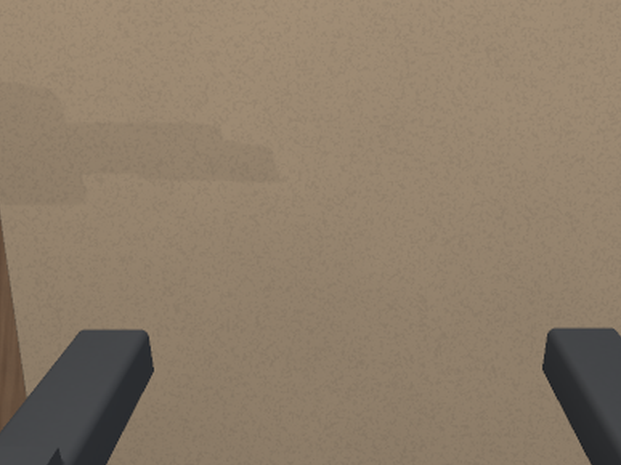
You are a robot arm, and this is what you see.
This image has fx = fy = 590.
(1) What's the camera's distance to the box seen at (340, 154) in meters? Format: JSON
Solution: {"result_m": 0.196}
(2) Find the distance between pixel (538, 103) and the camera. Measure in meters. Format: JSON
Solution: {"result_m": 0.189}
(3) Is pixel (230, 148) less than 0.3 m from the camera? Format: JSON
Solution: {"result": true}
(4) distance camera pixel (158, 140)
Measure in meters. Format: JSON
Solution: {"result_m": 0.200}
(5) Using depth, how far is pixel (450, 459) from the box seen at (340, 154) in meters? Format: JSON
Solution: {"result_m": 0.112}
